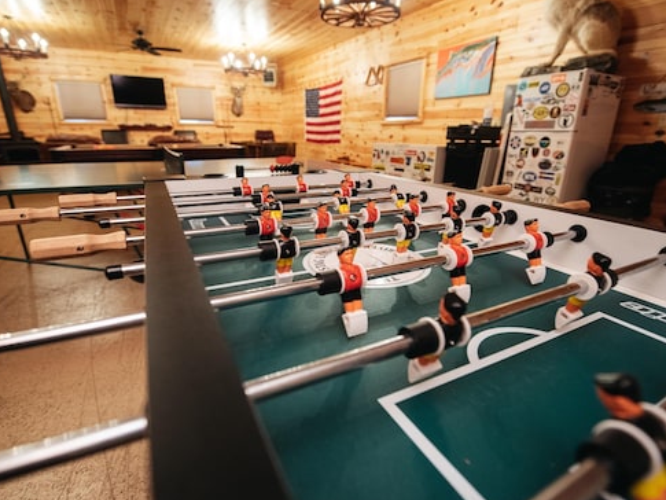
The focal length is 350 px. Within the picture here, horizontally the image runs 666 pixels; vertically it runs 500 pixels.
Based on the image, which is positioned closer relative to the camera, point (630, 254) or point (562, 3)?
point (630, 254)

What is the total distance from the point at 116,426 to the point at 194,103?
10315 mm

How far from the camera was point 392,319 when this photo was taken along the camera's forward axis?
804 millimetres

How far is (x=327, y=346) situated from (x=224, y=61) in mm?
7258

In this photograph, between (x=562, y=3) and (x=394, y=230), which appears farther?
(x=562, y=3)

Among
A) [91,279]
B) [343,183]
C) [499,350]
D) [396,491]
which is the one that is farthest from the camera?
[91,279]

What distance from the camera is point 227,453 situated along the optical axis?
0.95ft

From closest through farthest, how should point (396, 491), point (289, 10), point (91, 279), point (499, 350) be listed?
point (396, 491) → point (499, 350) → point (91, 279) → point (289, 10)

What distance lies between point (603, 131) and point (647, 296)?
2.87m

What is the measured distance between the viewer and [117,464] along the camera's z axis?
137 cm

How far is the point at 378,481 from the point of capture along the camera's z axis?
16.7 inches

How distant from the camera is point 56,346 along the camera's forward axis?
2.13m

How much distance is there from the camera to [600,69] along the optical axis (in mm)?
2889

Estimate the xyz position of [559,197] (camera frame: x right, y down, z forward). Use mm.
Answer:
(2010, -461, 3077)

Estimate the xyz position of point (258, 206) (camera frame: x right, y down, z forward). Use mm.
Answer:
(-307, -176, 1455)

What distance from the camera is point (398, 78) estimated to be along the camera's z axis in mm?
5429

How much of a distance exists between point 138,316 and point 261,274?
54 cm

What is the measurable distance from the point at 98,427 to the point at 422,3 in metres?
5.75

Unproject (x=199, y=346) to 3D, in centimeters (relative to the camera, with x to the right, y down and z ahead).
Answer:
(-16, 12, 42)

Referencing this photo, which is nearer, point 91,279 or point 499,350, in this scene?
point 499,350

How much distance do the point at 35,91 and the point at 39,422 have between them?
939 centimetres

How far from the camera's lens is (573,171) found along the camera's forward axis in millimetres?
3044

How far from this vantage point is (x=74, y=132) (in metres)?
8.38
